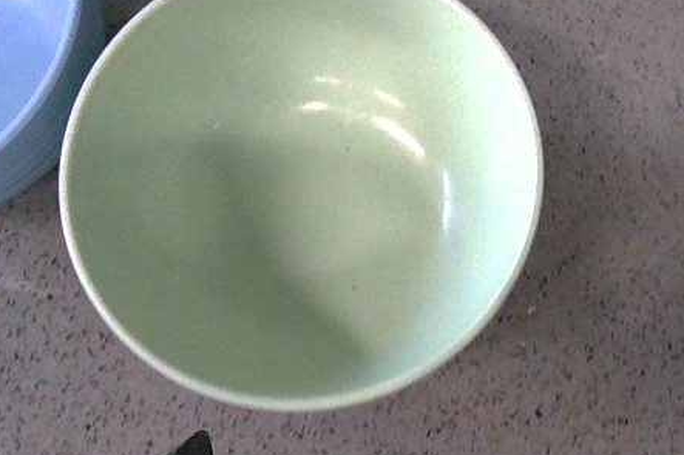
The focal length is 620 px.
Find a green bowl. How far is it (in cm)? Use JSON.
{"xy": [303, 148], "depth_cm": 22.7}
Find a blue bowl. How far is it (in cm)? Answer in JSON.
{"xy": [5, 19], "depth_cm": 23.6}
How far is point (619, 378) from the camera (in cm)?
21.8
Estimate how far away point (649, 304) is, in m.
0.22
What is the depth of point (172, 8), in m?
0.18
